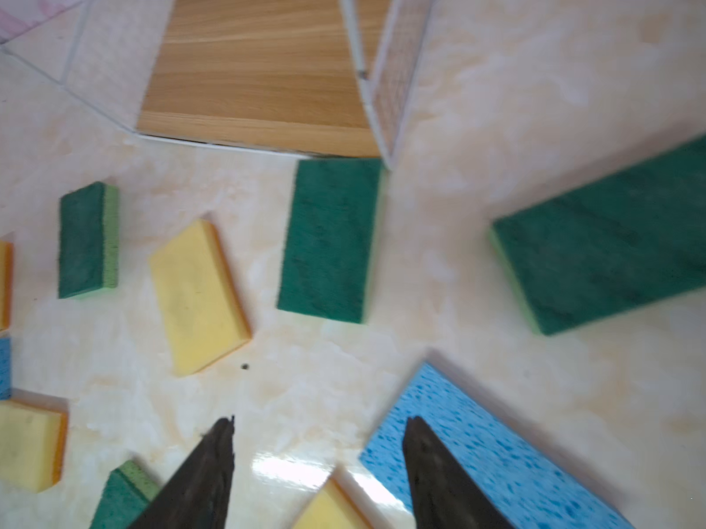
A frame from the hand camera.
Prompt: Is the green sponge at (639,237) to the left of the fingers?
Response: no

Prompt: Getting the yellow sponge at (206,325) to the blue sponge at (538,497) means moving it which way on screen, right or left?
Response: right

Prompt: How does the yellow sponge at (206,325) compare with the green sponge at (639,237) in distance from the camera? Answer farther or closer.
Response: farther

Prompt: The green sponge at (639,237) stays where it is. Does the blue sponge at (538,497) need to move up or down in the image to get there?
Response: up

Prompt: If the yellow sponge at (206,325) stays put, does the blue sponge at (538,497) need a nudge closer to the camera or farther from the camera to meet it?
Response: farther

